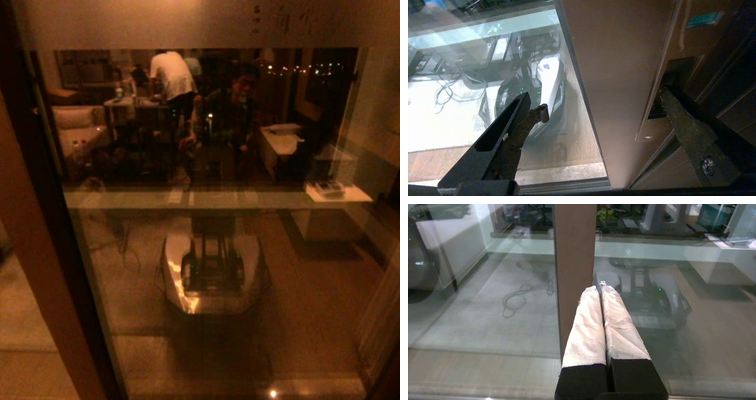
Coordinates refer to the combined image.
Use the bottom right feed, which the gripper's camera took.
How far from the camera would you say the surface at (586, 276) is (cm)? The camera is 27.3 centimeters from the surface at (586, 276).
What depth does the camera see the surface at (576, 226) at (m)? About 0.235 meters.
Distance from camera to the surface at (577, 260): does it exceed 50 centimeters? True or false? false
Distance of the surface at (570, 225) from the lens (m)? Roughly 0.235 meters.
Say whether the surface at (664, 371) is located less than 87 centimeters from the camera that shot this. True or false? true
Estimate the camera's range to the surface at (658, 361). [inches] Maybe 24.6 inches.
